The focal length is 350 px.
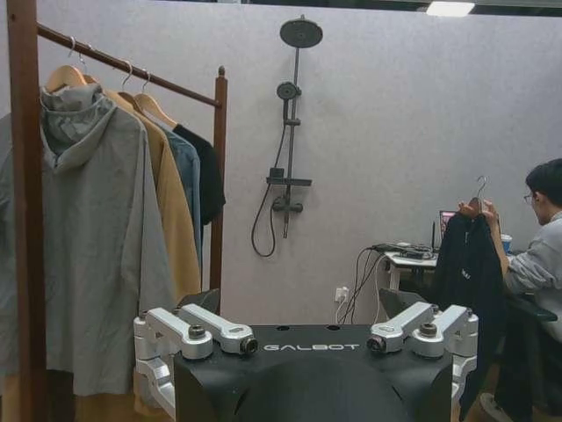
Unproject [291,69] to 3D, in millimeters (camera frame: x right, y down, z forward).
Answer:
(60, -918, 2170)

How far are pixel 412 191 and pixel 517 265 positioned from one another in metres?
0.972

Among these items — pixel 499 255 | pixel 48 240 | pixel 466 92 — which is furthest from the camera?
pixel 466 92

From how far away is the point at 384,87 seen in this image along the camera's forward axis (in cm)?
215.8

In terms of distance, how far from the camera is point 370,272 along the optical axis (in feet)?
7.459

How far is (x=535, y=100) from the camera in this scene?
2.130m

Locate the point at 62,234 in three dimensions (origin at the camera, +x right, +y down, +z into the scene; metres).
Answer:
(-0.517, 0.044, 0.812)

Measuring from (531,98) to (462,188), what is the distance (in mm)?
686

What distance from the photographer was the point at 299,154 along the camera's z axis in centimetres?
222.1

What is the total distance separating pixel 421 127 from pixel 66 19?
2.352 m

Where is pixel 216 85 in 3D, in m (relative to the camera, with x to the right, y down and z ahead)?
(-0.265, -0.521, 1.391)

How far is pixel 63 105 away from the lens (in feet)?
2.483

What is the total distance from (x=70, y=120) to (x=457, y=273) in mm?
1424

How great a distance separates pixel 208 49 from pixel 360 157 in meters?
1.176

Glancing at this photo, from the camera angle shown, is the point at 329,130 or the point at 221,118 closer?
the point at 221,118

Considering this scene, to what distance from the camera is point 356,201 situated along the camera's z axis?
88.01 inches

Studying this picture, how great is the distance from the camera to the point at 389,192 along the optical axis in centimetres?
222.1

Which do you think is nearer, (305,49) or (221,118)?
(221,118)

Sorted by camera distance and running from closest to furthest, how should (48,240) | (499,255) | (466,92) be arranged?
1. (48,240)
2. (499,255)
3. (466,92)

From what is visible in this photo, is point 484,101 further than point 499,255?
Yes

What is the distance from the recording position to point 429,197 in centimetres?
221.5

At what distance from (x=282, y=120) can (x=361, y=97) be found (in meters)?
0.514

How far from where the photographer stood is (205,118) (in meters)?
2.220
